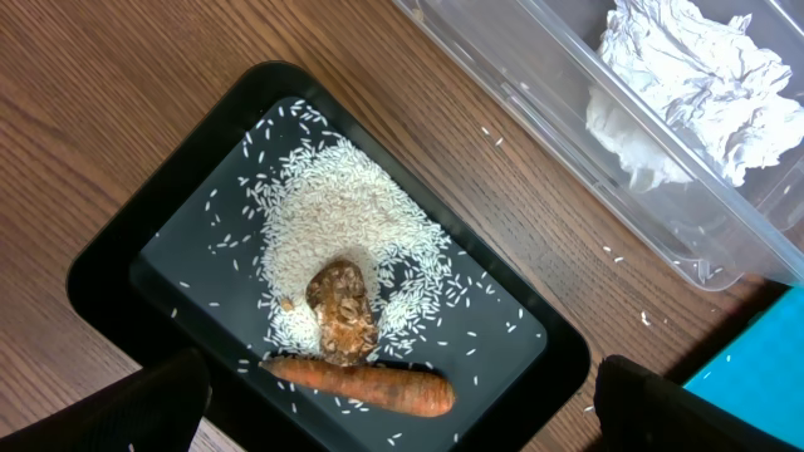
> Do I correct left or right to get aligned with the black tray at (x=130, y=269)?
Left.
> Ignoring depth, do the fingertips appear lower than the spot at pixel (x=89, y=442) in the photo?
No.
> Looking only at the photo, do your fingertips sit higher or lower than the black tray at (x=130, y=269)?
Lower.
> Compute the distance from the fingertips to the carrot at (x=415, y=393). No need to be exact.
About 18 cm.
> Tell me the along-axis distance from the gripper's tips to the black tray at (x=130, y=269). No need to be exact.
About 15 cm.
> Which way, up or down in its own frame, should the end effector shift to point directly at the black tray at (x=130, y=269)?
Down.
